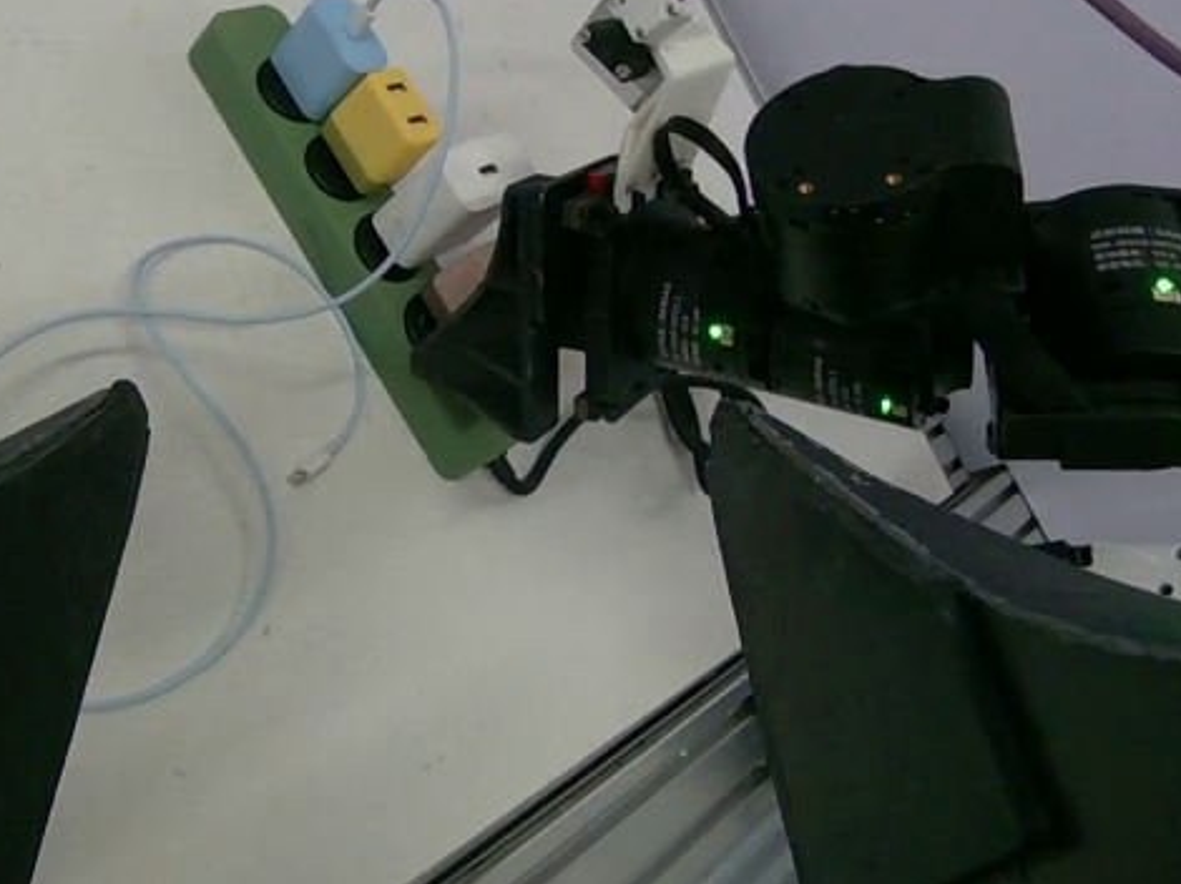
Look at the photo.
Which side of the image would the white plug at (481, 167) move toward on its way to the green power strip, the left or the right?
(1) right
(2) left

2

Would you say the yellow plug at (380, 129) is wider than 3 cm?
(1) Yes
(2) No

1

